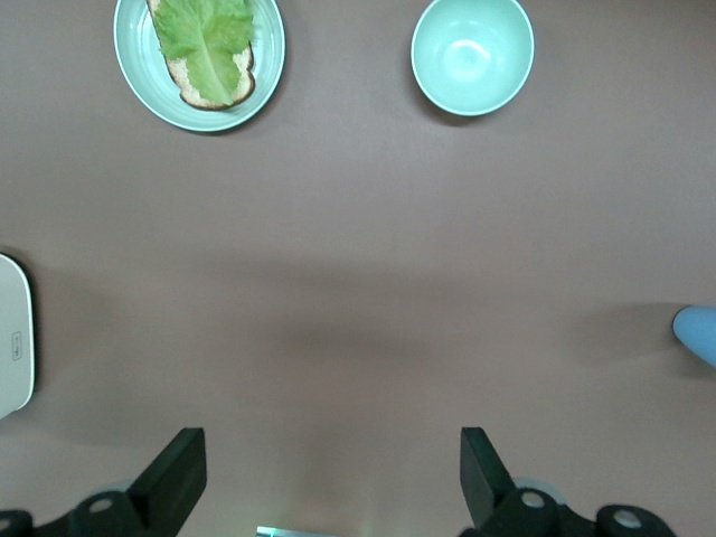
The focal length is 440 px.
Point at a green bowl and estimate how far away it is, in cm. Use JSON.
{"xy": [473, 45], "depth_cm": 50.8}
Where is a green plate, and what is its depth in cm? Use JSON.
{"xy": [140, 58], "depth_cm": 51.3}
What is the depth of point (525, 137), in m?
0.542
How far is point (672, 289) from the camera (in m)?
0.583
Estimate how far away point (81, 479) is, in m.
0.658
